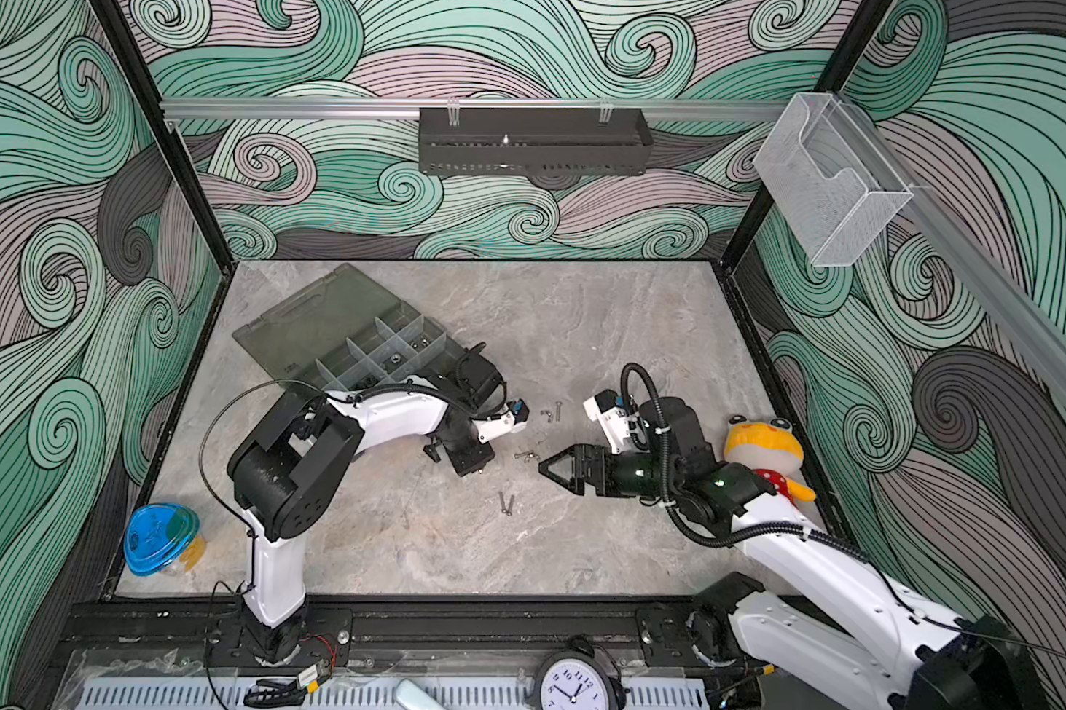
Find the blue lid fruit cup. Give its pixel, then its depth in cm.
(162, 538), 74.2 cm
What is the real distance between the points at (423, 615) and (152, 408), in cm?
61.6
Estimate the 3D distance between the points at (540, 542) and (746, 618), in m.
0.303
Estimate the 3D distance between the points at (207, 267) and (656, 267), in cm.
103.1
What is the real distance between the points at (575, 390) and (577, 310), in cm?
19.9
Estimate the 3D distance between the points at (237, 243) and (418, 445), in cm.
66.3
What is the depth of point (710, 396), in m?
1.016
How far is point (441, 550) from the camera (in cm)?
83.2
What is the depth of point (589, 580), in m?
0.805
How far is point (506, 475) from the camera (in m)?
0.910
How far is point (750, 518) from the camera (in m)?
0.552
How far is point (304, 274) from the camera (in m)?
1.223
